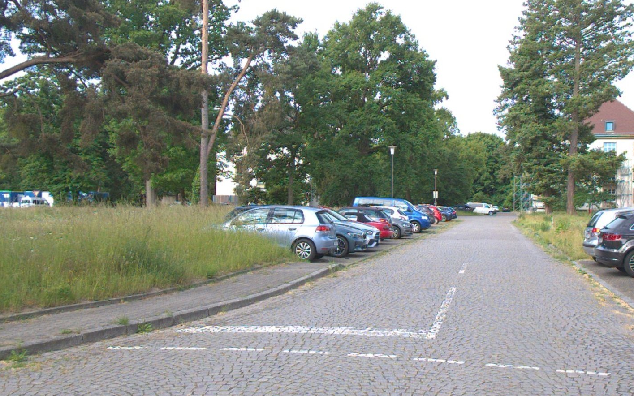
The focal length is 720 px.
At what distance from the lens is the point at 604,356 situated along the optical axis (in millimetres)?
7722

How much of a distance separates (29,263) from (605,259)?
12085 mm

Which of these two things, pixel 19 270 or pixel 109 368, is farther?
pixel 19 270

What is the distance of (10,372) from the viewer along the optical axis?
23.5 ft

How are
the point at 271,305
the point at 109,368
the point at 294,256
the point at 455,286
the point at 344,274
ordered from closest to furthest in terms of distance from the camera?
1. the point at 109,368
2. the point at 271,305
3. the point at 455,286
4. the point at 344,274
5. the point at 294,256

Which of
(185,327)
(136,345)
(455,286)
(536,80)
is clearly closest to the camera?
(136,345)

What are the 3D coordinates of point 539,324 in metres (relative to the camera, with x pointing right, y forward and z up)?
(3.01, 9.67, -1.64)

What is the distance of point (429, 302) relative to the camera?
11531mm

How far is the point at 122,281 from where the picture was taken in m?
11.3

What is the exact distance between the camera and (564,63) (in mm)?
78685

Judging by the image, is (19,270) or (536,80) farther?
(536,80)

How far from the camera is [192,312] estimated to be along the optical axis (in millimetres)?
10403

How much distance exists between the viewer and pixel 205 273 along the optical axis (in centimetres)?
1373

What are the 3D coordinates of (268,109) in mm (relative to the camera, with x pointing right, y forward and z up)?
(-4621, 68546, 7997)

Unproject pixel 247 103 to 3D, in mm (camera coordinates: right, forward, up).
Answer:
(-6763, 71533, 8895)

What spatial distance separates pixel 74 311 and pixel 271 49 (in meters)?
60.3

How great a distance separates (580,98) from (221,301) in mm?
70503

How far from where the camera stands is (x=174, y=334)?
924 cm

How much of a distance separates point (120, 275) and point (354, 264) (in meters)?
9.18

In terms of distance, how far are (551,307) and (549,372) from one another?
15.0 ft

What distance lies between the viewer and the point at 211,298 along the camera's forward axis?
468 inches

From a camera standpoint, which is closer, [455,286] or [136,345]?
[136,345]

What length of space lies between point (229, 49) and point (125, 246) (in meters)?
57.9
